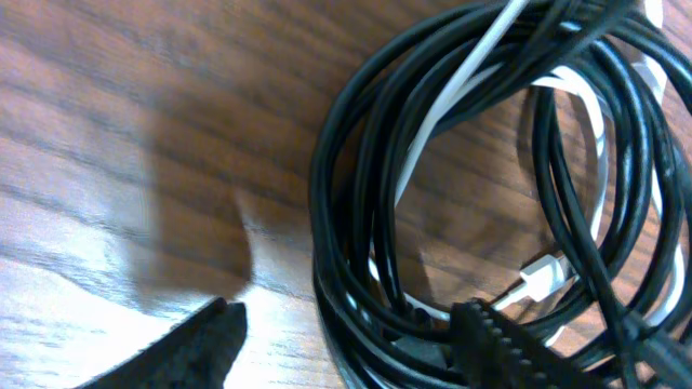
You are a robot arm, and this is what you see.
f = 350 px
Operator: How far away from the viewer does pixel (475, 268) sit?
Robot: About 13.0 centimetres.
Operator: Quick check: how far is pixel (156, 52) from pixel (489, 146)?
Robot: Close to 10.3 centimetres.
Operator: Of pixel (489, 146) and pixel (564, 31), which is a longer way from the camera?
Robot: Pixel (489, 146) sits farther back.
Operator: Can you tell how far pixel (296, 96) is from the camera?
Robot: It's about 9.7 centimetres away.
Operator: What is the depth value of pixel (316, 212)?
Robot: It's roughly 9.7 centimetres from the lens.
Operator: Camera-to-pixel (574, 30) range?
Robot: About 9.1 centimetres from the camera.
